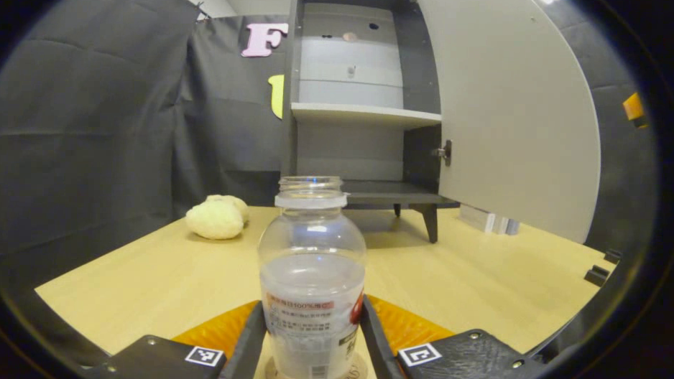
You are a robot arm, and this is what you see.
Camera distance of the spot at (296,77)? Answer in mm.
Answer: Its depth is about 522 millimetres.
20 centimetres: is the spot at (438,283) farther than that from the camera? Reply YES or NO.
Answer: YES.
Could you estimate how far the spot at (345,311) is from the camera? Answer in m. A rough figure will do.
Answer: The spot at (345,311) sits about 0.11 metres away.
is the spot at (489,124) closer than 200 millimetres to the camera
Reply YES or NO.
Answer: NO.
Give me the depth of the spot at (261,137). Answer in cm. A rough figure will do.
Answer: Roughly 100 centimetres from the viewpoint.
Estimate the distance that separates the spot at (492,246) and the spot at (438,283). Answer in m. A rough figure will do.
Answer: roughly 0.26 metres
